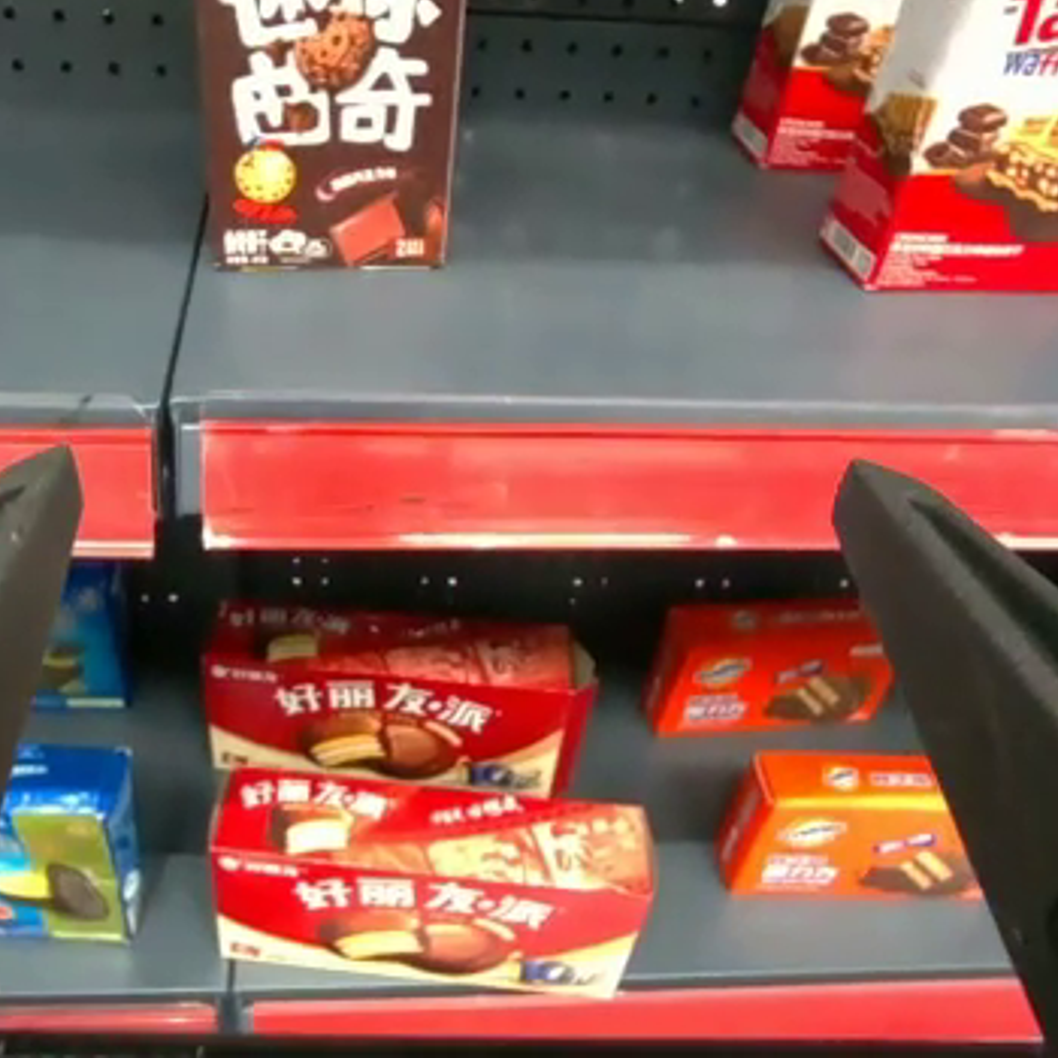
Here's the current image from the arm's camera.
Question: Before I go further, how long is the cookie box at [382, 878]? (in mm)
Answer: 225

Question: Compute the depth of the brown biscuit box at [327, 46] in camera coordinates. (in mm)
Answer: 318

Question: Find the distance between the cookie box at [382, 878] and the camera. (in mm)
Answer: 504

